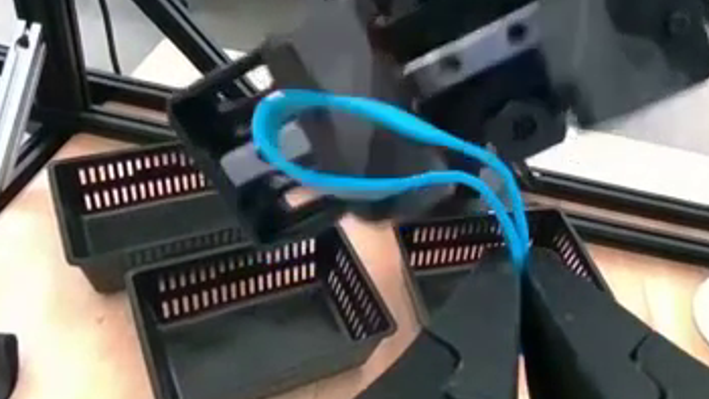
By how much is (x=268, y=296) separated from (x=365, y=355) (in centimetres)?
10.1

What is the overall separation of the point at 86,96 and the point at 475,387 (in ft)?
2.14

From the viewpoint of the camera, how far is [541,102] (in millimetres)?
187

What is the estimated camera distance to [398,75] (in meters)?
0.18

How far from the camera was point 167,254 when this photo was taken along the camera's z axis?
1.618 feet

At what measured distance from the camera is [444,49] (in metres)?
0.18

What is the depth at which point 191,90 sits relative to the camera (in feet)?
0.67

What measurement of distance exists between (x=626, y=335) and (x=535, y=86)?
4.97 inches

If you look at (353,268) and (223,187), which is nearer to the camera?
(223,187)

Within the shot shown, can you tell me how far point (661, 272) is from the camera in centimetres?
59.2

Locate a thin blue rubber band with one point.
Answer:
[394,152]

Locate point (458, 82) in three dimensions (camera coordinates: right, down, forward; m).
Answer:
(0.030, -0.034, 0.185)

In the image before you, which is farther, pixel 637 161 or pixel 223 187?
pixel 637 161

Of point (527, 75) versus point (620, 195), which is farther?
point (620, 195)

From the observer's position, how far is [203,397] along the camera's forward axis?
43.8 cm

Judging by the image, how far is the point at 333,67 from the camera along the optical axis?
0.17 meters

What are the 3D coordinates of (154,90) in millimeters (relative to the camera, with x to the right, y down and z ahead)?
(-193, -109, 685)

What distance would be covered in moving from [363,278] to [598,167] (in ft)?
1.13
